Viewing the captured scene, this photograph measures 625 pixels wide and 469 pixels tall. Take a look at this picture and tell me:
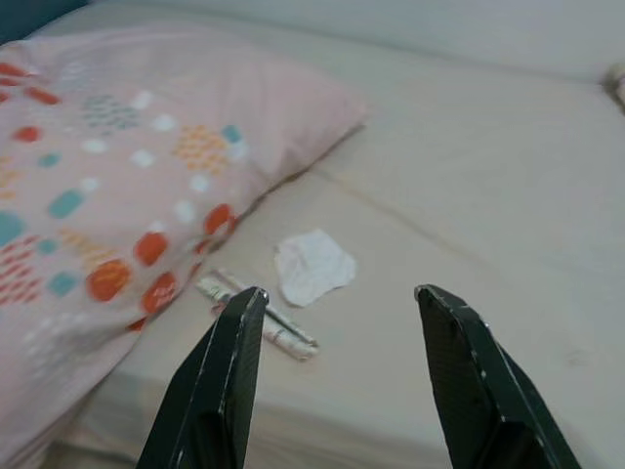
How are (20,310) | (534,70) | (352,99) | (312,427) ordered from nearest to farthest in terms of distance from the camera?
(20,310) → (312,427) → (352,99) → (534,70)

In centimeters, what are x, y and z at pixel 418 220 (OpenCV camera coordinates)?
(13.6, -1.8, 54.2)

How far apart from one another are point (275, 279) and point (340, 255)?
0.086 metres

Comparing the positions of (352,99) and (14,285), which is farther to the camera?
(352,99)

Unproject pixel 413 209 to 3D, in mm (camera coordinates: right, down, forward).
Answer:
(132, -34, 556)

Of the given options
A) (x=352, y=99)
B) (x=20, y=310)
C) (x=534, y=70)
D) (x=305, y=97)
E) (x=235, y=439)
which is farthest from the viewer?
(x=534, y=70)

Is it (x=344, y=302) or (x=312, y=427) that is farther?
(x=344, y=302)

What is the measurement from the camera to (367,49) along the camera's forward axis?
89.2 cm

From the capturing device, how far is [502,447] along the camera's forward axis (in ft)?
0.224

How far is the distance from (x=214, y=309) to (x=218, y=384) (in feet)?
1.190

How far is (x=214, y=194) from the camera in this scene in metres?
0.409

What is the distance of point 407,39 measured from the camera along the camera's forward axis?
35.84 inches

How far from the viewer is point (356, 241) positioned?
1.660 ft

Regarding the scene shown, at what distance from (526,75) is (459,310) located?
3.236 ft

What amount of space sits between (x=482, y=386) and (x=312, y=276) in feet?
1.279

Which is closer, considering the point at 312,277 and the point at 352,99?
the point at 312,277

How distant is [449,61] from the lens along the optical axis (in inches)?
35.44

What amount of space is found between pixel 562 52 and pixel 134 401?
104.1 cm

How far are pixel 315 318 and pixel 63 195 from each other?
263 mm

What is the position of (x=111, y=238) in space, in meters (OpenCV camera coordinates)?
(-0.179, 0.004, 0.340)

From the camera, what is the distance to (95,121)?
0.384m

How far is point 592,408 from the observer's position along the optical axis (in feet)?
1.261

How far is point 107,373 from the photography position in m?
0.363
